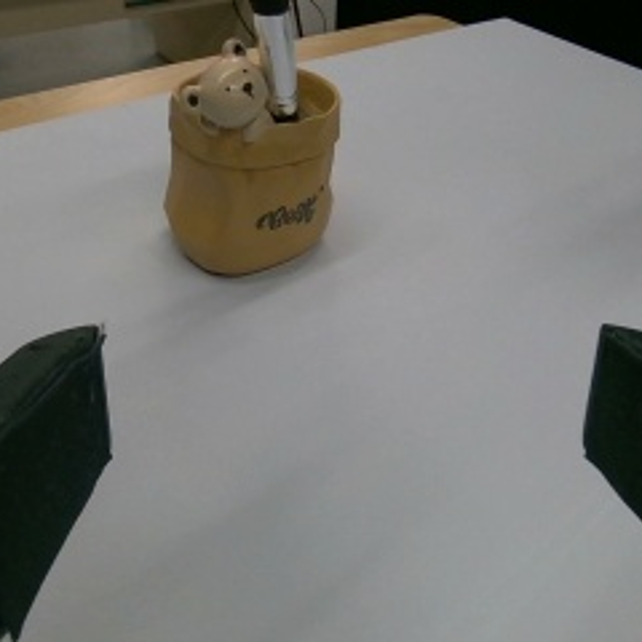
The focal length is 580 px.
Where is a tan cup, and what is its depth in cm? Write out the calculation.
Pixel: (250, 199)
Endpoints: (172, 172), (330, 172)
Apparent size = 330 - 172 = 158 px
Real size ~ 7.4 cm
Distance from the camera = focal length * real size / apparent size = 580 * 7.4 / 158 = 27.2 cm
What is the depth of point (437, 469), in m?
0.218
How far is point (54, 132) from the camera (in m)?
0.385
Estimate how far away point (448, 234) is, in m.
0.328
